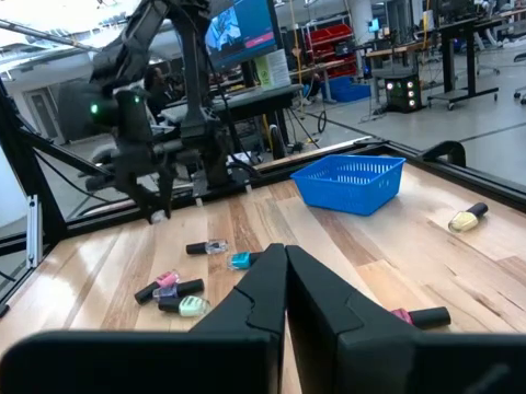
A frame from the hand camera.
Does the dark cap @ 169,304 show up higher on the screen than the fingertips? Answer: No.
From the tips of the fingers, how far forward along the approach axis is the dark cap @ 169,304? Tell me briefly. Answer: 24.6 cm more.
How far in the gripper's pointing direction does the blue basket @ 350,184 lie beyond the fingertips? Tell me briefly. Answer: Something like 38.3 cm.
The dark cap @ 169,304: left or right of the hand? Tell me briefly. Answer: The dark cap @ 169,304? left.
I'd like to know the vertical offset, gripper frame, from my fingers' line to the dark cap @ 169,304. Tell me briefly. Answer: 20.6 cm down in the tool frame.
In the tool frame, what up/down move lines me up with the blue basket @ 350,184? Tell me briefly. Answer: Shift 10.3 cm down.
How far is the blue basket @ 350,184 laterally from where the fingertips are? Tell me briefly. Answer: Maybe 12.7 cm to the right.
